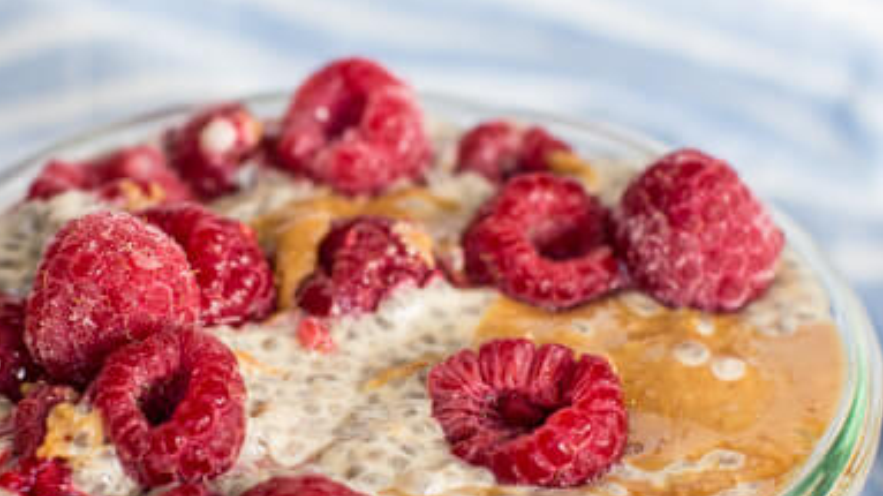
The distance separating the raspberry at 531,414 and point 224,169 is roughly 0.06 meters.
The raspberry at 531,414 appears at a camera distance of 0.36 meters.
Relative to the camera, point 374,307 sits at a depth of 0.38 meters.
The depth of point 224,169 is 0.41 meters.
The 3D distance between point 374,307 and point 764,367 comes to 0.04 meters.
Relative to the camera, point 342,393 sits at a depth of 0.37 meters.
